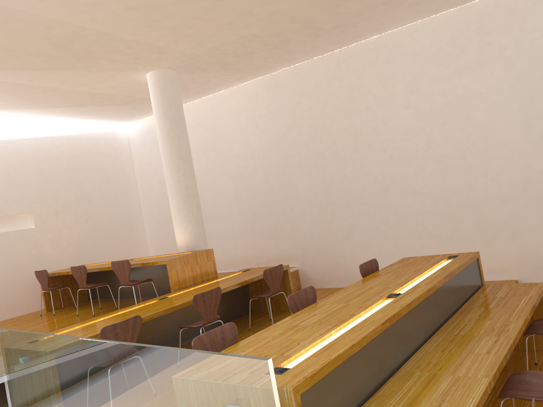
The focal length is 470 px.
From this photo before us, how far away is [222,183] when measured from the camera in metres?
8.34

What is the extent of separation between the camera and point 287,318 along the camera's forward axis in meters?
3.23

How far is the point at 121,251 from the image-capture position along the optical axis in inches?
365

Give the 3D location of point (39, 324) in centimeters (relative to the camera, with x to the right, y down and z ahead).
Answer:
(-316, 164, 641)

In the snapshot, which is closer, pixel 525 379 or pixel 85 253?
pixel 525 379

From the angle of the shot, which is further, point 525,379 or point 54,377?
point 54,377

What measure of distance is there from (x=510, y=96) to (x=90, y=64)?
514 centimetres

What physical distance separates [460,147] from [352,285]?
290 centimetres

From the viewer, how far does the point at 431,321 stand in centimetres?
334

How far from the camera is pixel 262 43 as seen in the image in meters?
6.12

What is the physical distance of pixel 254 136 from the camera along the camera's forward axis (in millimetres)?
7799

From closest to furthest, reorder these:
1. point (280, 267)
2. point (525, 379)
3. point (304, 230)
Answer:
point (525, 379) < point (280, 267) < point (304, 230)

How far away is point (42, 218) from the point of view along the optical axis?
26.7 ft

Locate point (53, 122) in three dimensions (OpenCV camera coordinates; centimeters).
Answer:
(-396, -148, 854)

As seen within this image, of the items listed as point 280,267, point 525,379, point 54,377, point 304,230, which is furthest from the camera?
point 304,230

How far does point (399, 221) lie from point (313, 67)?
2593 mm

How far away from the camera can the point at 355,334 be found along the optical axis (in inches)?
102

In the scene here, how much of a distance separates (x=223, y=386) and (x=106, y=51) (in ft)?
15.8

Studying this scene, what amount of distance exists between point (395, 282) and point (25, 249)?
21.4 ft

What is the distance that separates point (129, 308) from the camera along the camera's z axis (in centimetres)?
490

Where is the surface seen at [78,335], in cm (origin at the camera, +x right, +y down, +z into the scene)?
(-163, 111, 396)

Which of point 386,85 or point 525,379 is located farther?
point 386,85

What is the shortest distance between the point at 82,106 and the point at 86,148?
143 cm
